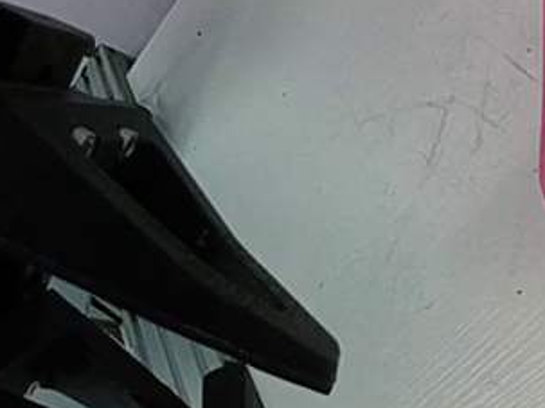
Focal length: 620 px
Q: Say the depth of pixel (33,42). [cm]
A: Pixel (33,42) sits about 11.3 cm away.
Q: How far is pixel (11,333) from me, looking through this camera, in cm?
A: About 12.6 cm.
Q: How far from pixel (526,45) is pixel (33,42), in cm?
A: 28.5 cm or so.
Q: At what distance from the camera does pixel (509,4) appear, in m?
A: 0.333 m from the camera.
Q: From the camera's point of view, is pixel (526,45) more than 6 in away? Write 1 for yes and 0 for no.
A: 1
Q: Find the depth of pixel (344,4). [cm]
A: Approximately 43.7 cm.
